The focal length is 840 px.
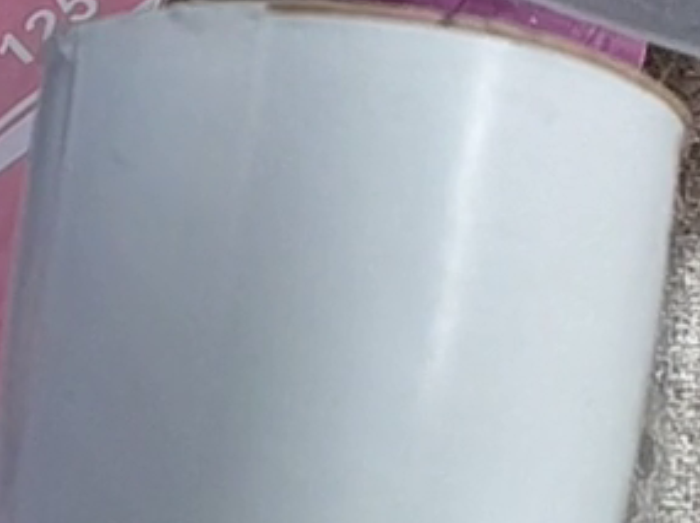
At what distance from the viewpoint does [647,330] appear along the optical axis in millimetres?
70

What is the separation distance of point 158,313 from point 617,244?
1.38 inches

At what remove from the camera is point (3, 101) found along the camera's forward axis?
0.971ft

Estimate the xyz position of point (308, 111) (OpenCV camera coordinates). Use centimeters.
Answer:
(-0.3, -1.0, 5.5)

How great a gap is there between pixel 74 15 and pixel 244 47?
28.6 centimetres

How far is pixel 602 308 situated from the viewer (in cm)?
6.3

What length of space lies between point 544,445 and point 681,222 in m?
0.227

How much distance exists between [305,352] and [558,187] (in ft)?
0.071

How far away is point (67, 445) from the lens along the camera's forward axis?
0.188ft

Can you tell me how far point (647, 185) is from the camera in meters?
0.066

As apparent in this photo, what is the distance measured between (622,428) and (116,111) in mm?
47

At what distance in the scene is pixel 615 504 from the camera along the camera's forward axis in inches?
2.67

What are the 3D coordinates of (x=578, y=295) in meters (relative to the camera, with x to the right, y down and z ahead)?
(0.017, 0.003, 0.061)

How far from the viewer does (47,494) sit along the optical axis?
5.8 cm

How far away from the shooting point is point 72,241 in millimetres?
58

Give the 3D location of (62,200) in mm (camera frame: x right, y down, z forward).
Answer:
(-21, -5, 59)

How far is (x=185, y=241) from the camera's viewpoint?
5.5 centimetres
